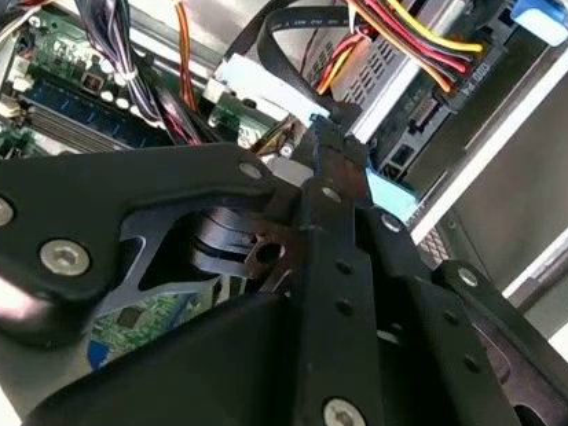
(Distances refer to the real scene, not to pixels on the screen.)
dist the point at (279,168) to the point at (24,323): 7.2 cm
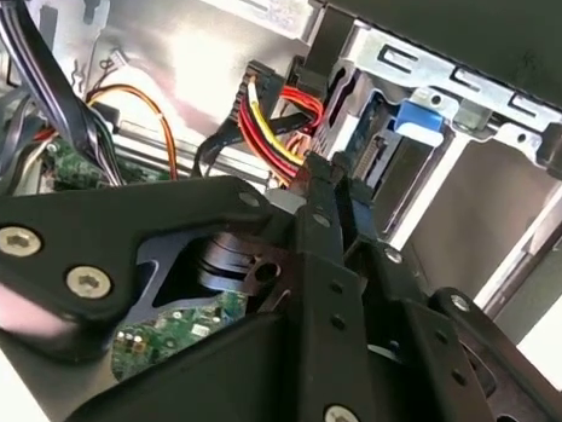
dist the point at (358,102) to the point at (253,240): 9.5 cm
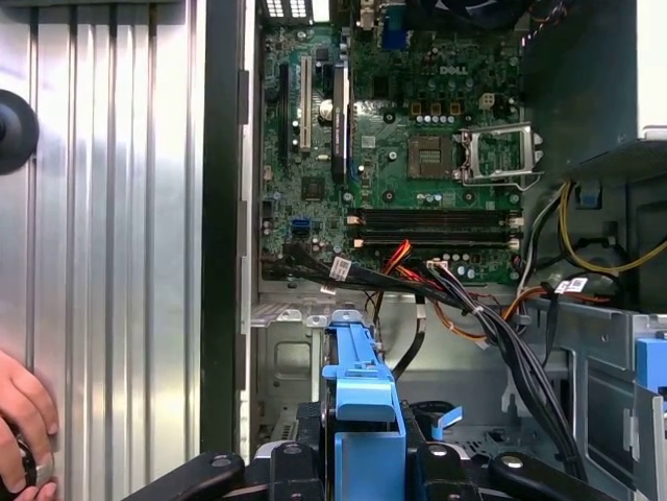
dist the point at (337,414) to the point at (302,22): 38.1 cm
